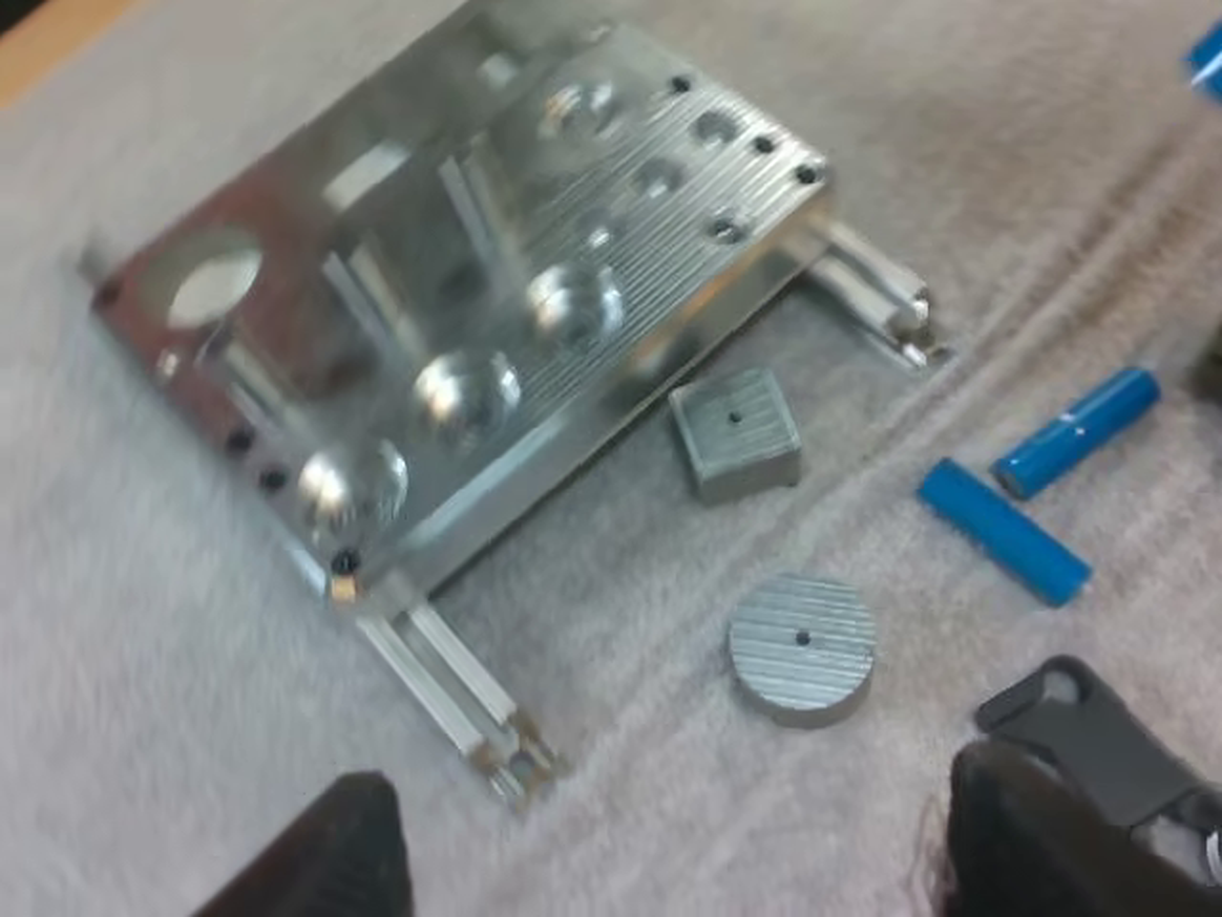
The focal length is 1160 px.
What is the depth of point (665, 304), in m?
0.426
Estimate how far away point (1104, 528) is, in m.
0.425
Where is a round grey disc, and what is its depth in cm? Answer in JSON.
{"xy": [802, 650], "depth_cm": 39.4}
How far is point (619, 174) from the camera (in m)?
0.453
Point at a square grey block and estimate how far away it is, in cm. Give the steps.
Pixel: (736, 434)
Opposite edges: (723, 377), (753, 494)
Size in the image = sqrt((753 - 723)**2 + (494 - 377)**2) = 121 px
Real size ~ 4.6 cm
Depth = focal length * real size / size in the image = 1160 * 4.6 / 121 = 44.1 cm
